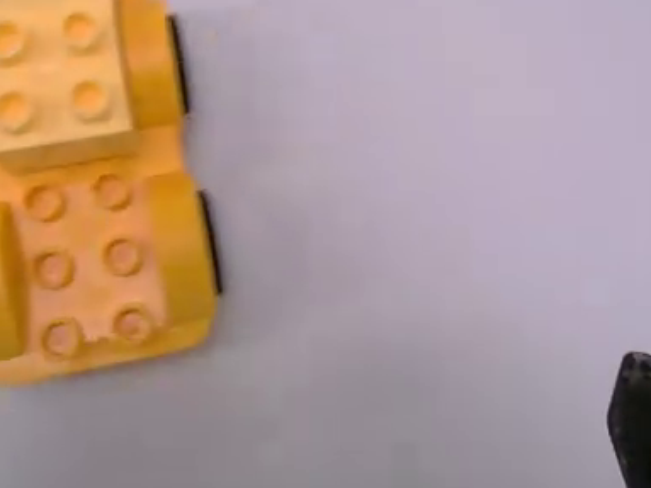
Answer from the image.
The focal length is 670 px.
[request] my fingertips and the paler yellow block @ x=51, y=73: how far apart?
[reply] 88 mm, roughly.
